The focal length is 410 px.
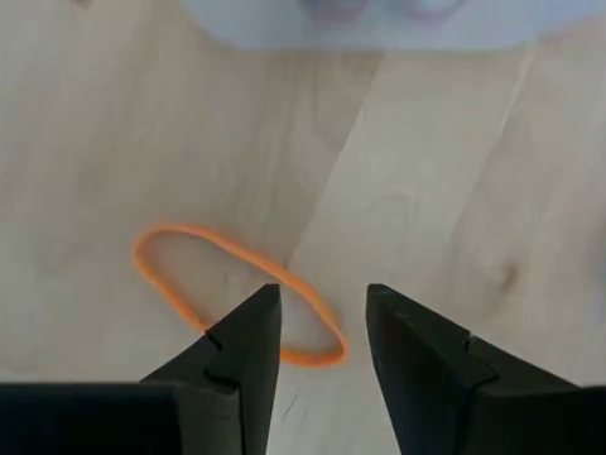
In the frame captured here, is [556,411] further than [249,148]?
No

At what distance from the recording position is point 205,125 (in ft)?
0.426

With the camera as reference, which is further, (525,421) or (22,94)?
(22,94)

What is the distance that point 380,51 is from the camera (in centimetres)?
13.3

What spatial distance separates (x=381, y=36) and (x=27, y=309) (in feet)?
0.470

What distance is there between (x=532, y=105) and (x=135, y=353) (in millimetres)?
151

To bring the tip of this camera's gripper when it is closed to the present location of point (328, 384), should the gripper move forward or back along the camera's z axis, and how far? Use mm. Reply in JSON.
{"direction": "forward", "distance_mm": 21}

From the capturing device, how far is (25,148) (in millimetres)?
125

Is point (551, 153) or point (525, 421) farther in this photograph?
point (551, 153)

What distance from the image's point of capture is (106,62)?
0.127 meters

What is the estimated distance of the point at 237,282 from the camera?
0.130m

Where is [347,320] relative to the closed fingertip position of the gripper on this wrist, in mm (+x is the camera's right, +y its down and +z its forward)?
(9, 11, 23)

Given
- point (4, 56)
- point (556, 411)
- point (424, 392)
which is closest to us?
point (556, 411)

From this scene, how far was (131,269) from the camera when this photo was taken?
0.418ft

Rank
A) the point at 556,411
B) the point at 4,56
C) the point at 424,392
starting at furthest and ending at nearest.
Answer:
the point at 4,56 → the point at 424,392 → the point at 556,411

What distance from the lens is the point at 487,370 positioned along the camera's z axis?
63mm

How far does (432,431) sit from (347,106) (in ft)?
0.317

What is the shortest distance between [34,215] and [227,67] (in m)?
0.077

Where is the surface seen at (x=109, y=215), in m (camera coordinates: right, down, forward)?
(-0.061, -0.004, 0.126)

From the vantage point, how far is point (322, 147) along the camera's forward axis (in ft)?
0.435

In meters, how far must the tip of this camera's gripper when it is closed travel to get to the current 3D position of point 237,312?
0.031

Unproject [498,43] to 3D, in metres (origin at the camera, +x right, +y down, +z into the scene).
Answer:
(0.064, -0.060, 0.137)

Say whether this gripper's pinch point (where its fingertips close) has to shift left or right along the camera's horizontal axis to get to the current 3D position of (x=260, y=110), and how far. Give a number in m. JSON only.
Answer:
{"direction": "left", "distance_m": 0.019}

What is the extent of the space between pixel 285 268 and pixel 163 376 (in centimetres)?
7.5

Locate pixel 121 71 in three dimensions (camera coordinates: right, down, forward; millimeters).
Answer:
(-58, -50, 127)

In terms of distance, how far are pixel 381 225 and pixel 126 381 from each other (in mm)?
97

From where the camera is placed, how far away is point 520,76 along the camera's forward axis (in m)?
0.138
